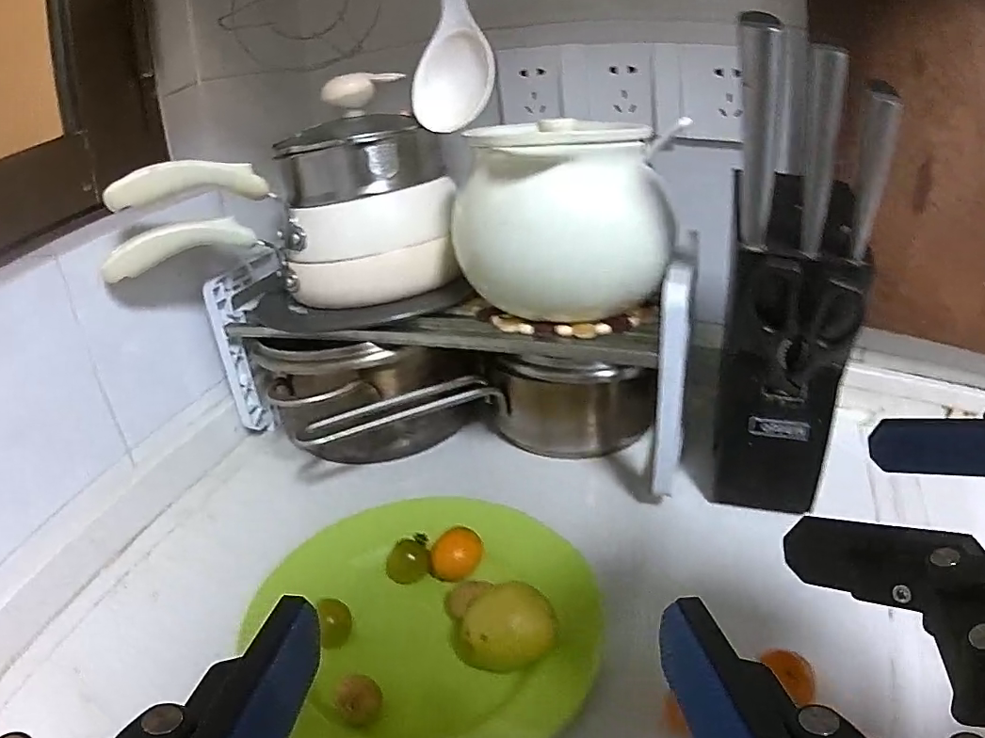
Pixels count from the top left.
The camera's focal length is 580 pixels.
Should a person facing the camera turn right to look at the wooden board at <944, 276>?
no
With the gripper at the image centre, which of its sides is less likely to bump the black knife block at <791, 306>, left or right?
left
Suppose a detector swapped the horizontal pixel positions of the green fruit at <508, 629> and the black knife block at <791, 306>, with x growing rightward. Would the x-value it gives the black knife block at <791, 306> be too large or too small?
too small
